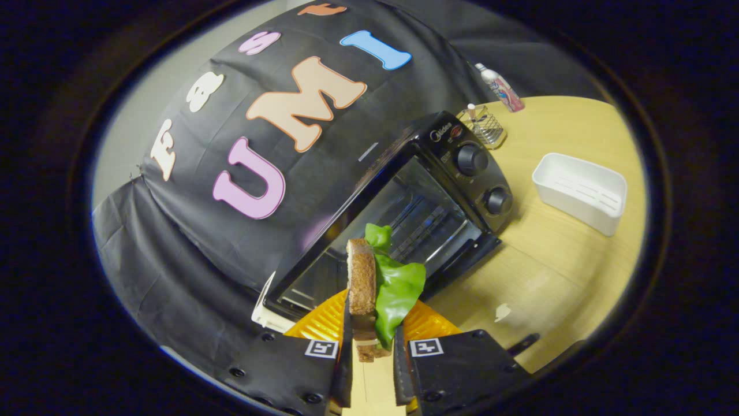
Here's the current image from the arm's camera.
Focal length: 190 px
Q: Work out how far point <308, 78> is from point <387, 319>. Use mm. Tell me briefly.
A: Estimated: 720 mm.
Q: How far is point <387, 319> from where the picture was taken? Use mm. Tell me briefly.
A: Approximately 89 mm.
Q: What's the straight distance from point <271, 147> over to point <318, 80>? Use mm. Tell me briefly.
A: 310 mm
